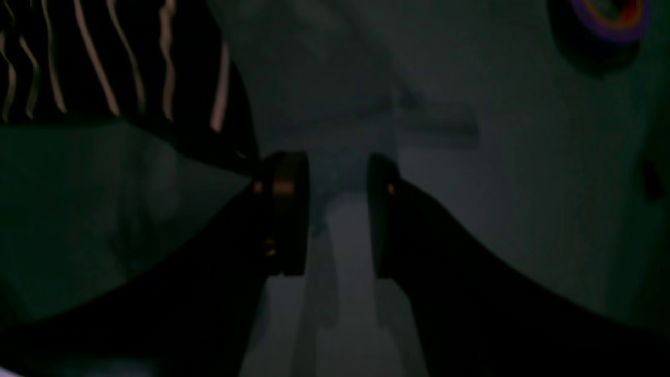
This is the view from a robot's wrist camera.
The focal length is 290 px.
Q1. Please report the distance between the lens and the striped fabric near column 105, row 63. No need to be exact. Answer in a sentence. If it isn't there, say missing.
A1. The depth at the striped fabric near column 105, row 63 is 15 cm.

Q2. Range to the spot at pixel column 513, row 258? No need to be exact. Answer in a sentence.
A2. In camera coordinates, the spot at pixel column 513, row 258 has a depth of 15 cm.

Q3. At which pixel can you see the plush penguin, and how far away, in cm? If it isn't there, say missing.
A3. missing

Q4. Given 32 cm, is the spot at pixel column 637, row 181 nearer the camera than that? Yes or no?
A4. Yes

